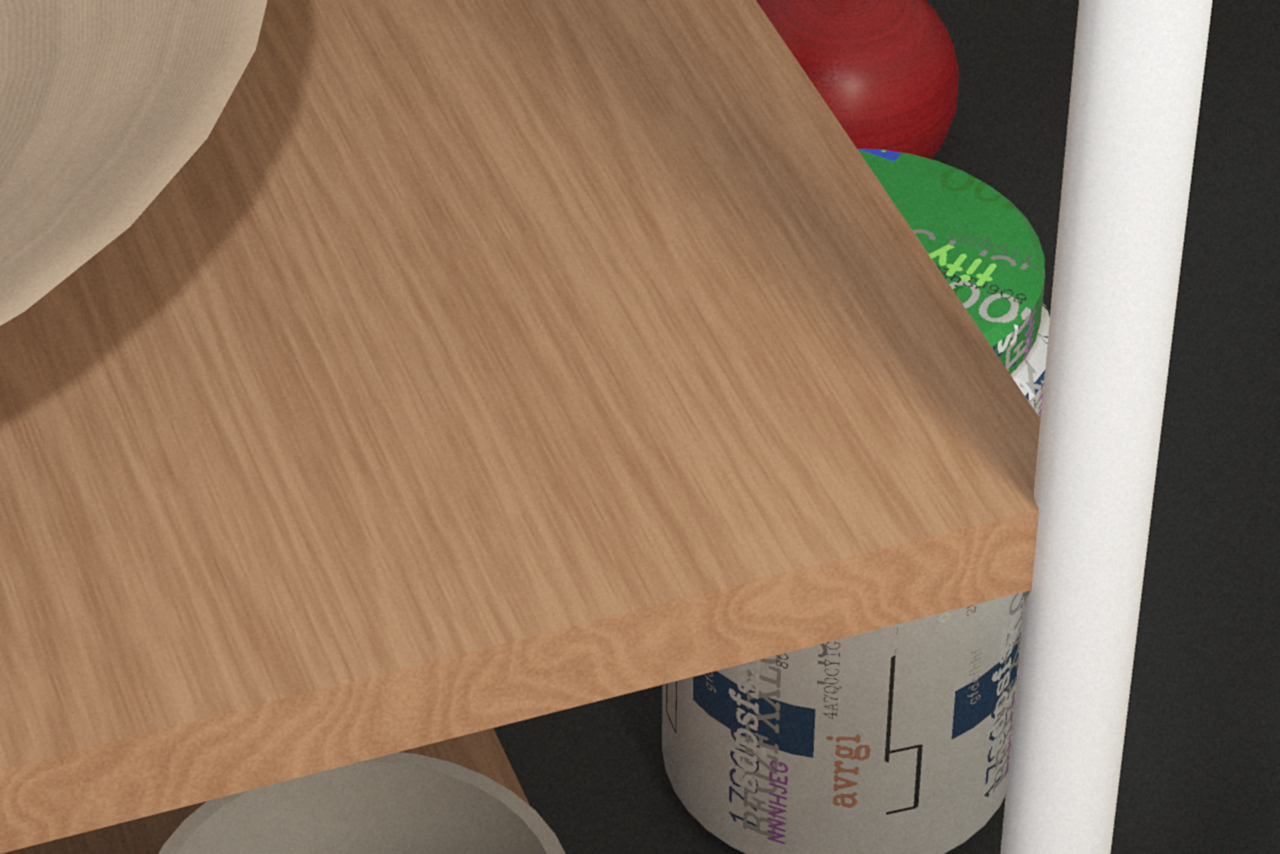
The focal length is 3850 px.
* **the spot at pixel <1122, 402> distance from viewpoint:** 17.5 inches
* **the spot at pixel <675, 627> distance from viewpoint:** 17.8 inches
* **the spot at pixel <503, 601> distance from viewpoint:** 17.6 inches
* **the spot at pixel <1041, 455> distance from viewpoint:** 18.0 inches
